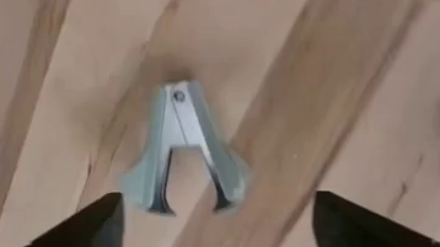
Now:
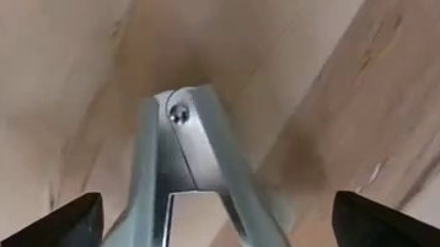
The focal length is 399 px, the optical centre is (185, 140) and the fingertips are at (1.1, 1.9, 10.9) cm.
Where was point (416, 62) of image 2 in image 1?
[321, 71]
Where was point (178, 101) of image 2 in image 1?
[179, 89]
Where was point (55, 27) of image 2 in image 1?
[105, 46]
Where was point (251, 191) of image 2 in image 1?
[223, 151]
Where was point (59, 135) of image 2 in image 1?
[100, 118]
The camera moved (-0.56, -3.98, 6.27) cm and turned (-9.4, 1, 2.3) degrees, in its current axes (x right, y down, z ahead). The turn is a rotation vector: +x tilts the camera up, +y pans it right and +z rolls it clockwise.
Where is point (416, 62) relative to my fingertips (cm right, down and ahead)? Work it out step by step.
In image 1: (321, 71)
Lens distortion: small
With the camera's turn undone = (321, 71) rotated by (9.4, -1, -2.3) degrees = (315, -4)
Parallax in x = 315 − 416 = -101 px
Pixels from centre = 315 − 185 = 130 px
Depth = (focal length × move right − pixels from centre × move ahead) ÷ parallax = (399 × (-0.56) − 130 × 6.27) ÷ (-101) = (-223.44 − 815.1) ÷ (-101) = -1038.54 ÷ (-101) = 10.3 cm
Right of the camera = (x − centre x) × depth ÷ focal length = (416 − 185) × 10.3 ÷ 399 = 6.0 cm
Down from the camera = (y − centre y) × depth ÷ focal length = (62 − 140) × 10.3 ÷ 399 = -2.0 cm
Offset = (right, down, depth) − fingertips = (6.0, -2.0, 10.3) − (1.1, 1.9, 10.9) = (4.9, -3.9, -0.6) cm
Would the fingertips close on that exact spot? no
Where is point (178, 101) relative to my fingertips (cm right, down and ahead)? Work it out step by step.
In image 1: (179, 89)
Lens distortion: small
With the camera's turn undone = (179, 89) rotated by (9.4, -1, -2.3) degrees = (168, 21)
Parallax in y = 21 − 101 = -80 px
Pixels from centre = 21 − 140 = -119 px
Depth = (focal length × move down − pixels from centre × move ahead) ÷ parallax = (399 × (-3.98) − (-119) × 6.27) ÷ (-80) = (-1588.02 − (-746.13)) ÷ (-80) = -841.89 ÷ (-80) = 10.5 cm
Right of the camera = (x − centre x) × depth ÷ focal length = (178 − 185) × 10.5 ÷ 399 = -0.2 cm
Down from the camera = (y − centre y) × depth ÷ focal length = (101 − 140) × 10.5 ÷ 399 = -1.0 cm
Offset = (right, down, depth) − fingertips = (-0.2, -1.0, 10.5) − (1.1, 1.9, 10.9) = (-1.3, -2.9, -0.4) cm
Would the fingertips close on that exact spot? no
